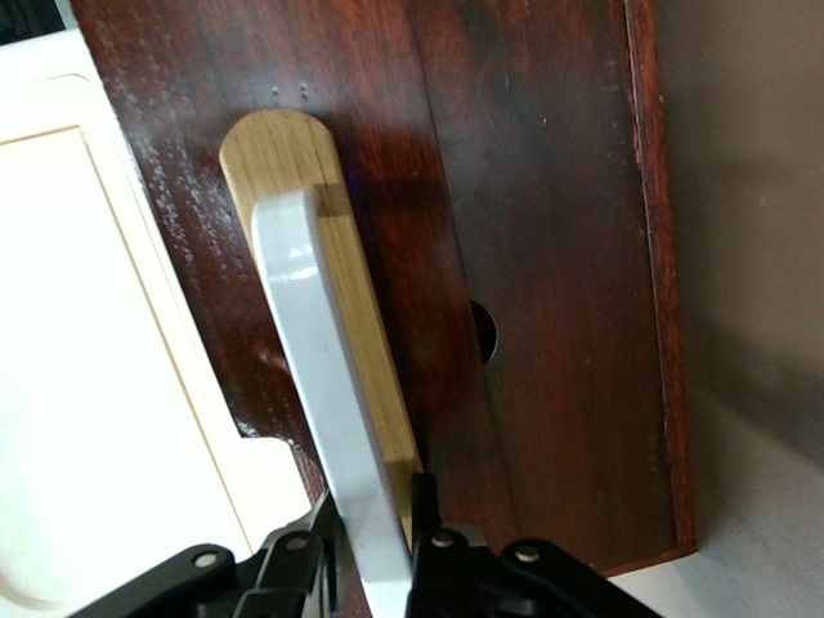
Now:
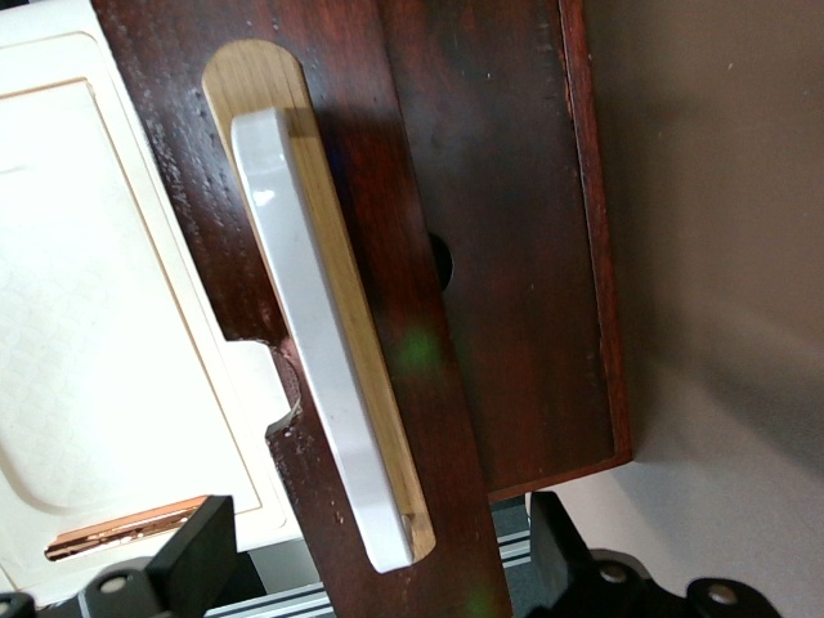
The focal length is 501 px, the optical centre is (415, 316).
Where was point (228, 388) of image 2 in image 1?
[236, 469]
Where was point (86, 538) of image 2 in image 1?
out of view
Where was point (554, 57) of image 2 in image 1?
[621, 99]
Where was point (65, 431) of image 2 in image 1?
[50, 516]
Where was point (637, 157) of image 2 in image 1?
[727, 221]
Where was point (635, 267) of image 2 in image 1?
[715, 343]
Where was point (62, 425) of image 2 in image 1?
[47, 509]
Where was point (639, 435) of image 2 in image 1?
[708, 529]
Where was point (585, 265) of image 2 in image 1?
[650, 336]
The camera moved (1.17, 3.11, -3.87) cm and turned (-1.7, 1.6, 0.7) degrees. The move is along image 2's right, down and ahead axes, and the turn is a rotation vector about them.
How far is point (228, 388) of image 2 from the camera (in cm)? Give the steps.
Match in image 1: (236, 469)
Lens distortion: small
Without the rotation = (236, 469) rotated by (1.7, -1.6, -0.7) degrees = (223, 457)
Shift in y = 457 - 388 = 69 px
Pixels from centre = 457 - 316 = 141 px
Depth = (focal length * move down - pixels from centre * move ahead) / shift = (501 * 3.11 - 141 * (-3.87)) / 69 = (1558.11 - (-545.67)) / 69 = 2103.78 / 69 = 30.5 cm
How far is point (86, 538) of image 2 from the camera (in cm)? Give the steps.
Match in image 1: out of view, so can't triangulate
Depth by eye: about 31.4 cm
